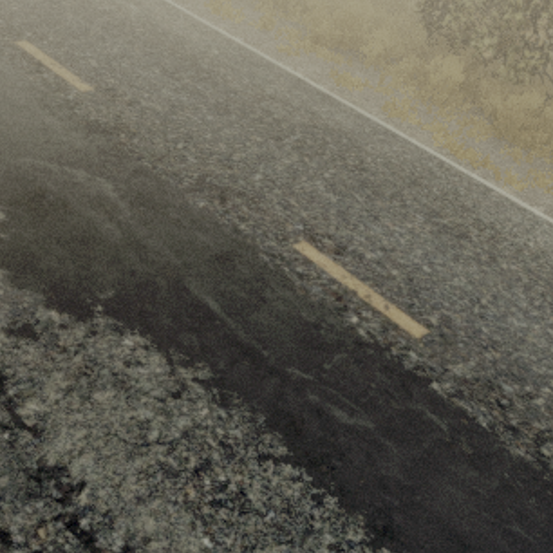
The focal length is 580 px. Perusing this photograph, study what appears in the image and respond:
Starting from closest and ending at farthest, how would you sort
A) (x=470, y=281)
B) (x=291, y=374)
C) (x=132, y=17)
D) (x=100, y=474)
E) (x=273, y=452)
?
(x=100, y=474)
(x=273, y=452)
(x=291, y=374)
(x=470, y=281)
(x=132, y=17)

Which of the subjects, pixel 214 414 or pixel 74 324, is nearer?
pixel 214 414

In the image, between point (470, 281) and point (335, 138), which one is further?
point (335, 138)

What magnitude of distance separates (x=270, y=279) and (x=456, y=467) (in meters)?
2.22

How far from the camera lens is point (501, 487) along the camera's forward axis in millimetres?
3711

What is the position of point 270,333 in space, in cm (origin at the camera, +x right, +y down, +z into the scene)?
(-4, 47, 453)

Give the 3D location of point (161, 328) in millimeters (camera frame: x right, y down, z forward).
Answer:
(-851, 414, 4382)

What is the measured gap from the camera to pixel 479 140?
9391mm

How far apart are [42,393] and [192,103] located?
4.86 m

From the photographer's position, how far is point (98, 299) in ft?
14.8

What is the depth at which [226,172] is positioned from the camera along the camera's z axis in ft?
21.0

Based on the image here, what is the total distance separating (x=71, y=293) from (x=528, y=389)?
146 inches

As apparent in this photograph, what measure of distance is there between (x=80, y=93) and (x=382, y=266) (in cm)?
417

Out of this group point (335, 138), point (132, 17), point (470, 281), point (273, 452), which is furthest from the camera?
point (132, 17)

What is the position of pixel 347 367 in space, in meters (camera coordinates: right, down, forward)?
(0.56, 0.72, 4.38)

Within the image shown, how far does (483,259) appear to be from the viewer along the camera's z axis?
610 cm

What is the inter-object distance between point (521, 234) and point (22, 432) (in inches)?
226

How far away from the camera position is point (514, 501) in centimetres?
363

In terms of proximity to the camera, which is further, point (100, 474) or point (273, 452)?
point (273, 452)

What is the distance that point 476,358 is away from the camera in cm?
473

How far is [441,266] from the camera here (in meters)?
5.80

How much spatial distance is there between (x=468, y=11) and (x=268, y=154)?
23.0ft

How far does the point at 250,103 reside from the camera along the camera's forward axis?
26.6 feet
